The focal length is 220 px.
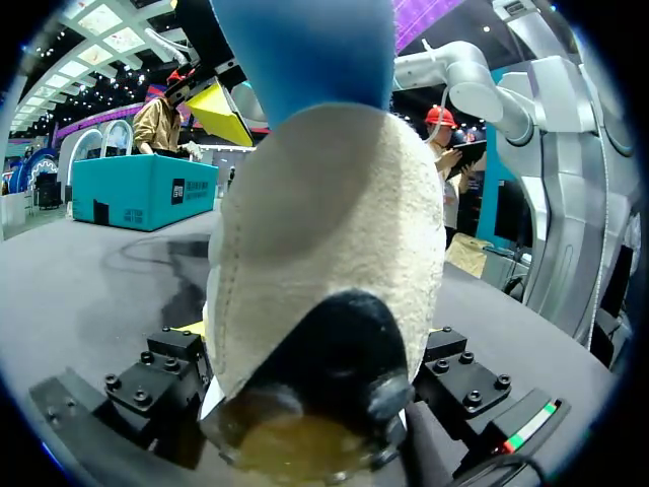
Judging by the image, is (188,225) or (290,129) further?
(188,225)

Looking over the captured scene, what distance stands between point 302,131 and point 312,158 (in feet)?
0.034

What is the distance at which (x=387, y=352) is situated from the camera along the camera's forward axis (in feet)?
0.175

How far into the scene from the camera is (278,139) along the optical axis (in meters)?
0.062

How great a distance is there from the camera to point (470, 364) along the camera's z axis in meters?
0.069

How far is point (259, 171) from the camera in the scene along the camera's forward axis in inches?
2.43

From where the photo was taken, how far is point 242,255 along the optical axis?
6.0 centimetres

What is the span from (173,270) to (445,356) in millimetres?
250

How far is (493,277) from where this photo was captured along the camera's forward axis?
838 mm

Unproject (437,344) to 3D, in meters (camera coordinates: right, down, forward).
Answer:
(0.061, 0.051, 0.087)

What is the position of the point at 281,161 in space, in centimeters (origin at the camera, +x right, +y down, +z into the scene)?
(-1.1, -2.5, 6.1)

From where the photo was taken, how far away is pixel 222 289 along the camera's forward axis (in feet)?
0.200

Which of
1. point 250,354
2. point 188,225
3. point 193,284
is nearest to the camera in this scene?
point 250,354

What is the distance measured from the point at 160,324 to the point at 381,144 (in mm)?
166

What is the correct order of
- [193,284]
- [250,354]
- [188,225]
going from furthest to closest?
[188,225] > [193,284] > [250,354]

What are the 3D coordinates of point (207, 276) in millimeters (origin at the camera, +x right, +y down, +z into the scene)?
(-114, 35, 202)

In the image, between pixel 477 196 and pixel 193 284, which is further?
pixel 477 196

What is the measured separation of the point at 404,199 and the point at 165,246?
319 mm

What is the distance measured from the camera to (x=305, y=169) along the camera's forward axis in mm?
60

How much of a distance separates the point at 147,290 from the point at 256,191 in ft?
0.552

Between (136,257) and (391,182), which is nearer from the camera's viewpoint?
(391,182)

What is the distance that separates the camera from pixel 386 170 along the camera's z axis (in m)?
0.061

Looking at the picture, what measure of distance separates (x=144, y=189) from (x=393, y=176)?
402 millimetres
